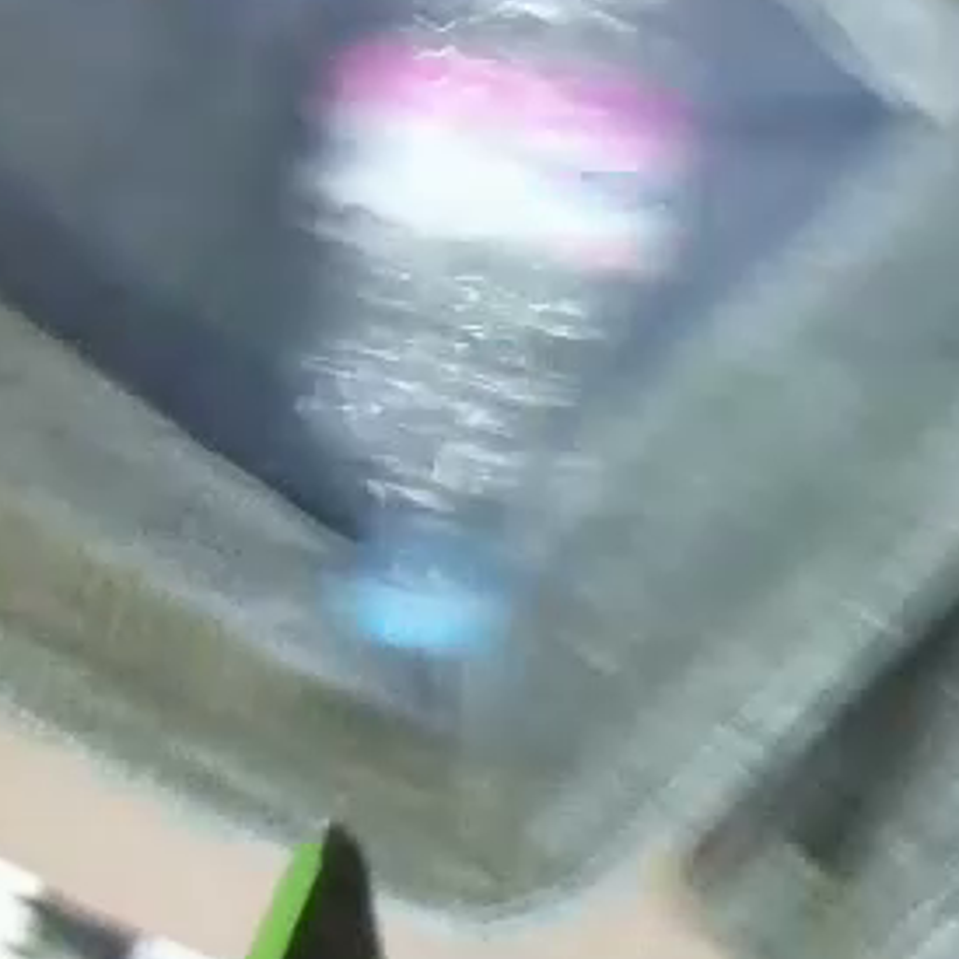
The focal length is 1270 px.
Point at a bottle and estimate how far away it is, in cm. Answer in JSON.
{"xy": [502, 155], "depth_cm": 21.6}
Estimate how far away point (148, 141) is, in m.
0.24
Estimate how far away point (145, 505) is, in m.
0.27
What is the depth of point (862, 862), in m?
0.32
